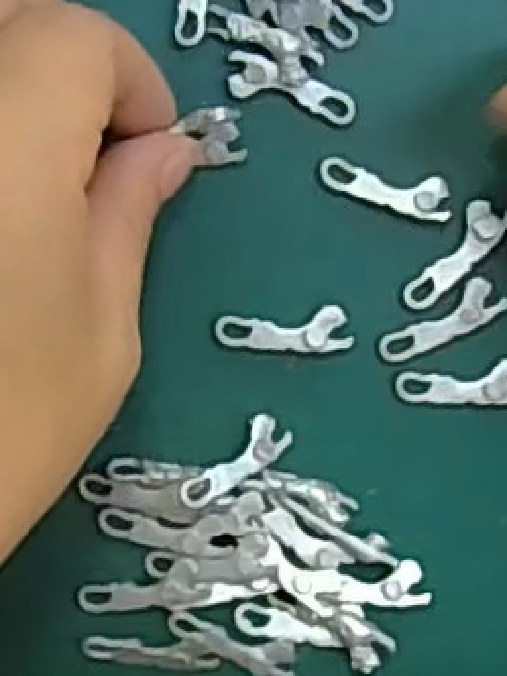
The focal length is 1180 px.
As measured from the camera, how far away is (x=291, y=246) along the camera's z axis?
0.831ft

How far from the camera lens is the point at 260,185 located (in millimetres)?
251

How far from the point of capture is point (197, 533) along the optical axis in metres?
0.251

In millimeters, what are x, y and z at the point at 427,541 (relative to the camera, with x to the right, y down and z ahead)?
(38, 44, 262)

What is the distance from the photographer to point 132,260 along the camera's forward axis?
0.220m

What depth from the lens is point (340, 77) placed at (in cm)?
25.1

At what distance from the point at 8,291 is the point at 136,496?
8.4 cm

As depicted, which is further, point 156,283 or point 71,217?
point 156,283

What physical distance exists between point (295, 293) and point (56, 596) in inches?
3.28

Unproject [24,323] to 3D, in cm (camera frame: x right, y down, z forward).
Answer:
(-3.6, -0.2, 18.3)

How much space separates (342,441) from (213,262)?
48 mm

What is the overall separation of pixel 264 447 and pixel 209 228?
0.157 ft

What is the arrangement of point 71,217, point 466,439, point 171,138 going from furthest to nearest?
point 466,439 → point 171,138 → point 71,217

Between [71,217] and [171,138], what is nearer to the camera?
[71,217]

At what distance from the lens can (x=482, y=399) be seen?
259 mm

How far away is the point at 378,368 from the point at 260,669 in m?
0.069

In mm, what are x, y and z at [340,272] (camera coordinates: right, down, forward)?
(19, -14, 255)

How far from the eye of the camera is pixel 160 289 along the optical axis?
9.89 inches

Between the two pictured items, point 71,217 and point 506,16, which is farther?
point 506,16

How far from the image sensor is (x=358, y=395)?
0.846ft

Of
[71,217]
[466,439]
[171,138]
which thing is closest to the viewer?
[71,217]

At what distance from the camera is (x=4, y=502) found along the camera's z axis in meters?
0.188
